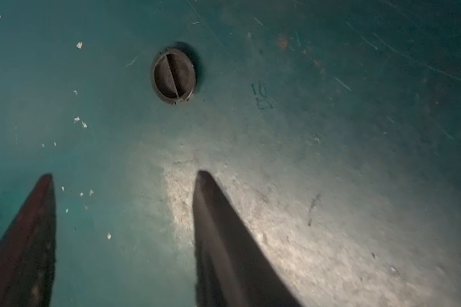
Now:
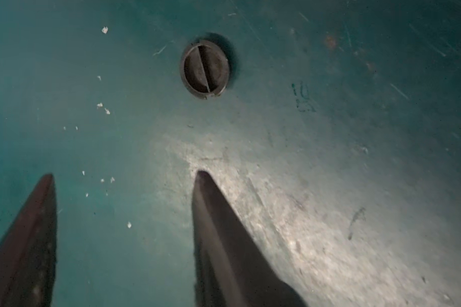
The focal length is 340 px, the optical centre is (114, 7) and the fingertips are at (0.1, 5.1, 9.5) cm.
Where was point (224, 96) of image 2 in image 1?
[192, 100]
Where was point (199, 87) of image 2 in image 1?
[168, 94]
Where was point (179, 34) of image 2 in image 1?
[149, 44]
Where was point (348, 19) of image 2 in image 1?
[296, 21]
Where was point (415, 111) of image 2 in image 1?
[356, 101]
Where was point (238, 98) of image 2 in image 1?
[205, 101]
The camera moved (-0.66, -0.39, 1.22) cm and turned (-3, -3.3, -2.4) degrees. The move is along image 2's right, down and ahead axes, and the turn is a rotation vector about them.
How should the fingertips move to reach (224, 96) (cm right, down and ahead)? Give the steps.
Match in image 1: (192, 100)
Lens distortion: small
Corrected for the turn = (192, 100) rotated by (3, 3.3, 2.4) degrees = (208, 86)
Disparity in x = 208 - 224 = -16 px
Pixels from centre = 208 - 114 = 94 px
Depth = (focal length × move right - pixels from centre × move ahead) / disparity = (340 × (-0.66) - 94 × 1.22) / (-16) = (-224.4 - 114.68) / (-16) = -339.08 / (-16) = 21.2 cm
Right of the camera ≈ 6.8 cm
Down from the camera ≈ 5.2 cm
From the fingertips = (right, down, depth) - fingertips = (6.8, 5.2, 21.2) - (0.1, 5.1, 9.5) = (6.7, 0.1, 11.7) cm
Is that point where the fingertips would close? no
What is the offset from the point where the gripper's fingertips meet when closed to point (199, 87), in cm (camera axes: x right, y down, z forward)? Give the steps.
Match in image 1: (168, 94)
Lens distortion: small, but non-square pixels can throw off triangulation
Depth by eye ≈ 22.7 cm
Right of the camera ≈ 5.6 cm
Down from the camera ≈ 5.0 cm
From the fingertips = (right, down, depth) - fingertips = (5.6, 5.0, 22.7) - (0.1, 5.1, 9.5) = (5.5, -0.1, 13.2) cm
Is that point where the fingertips would close? no
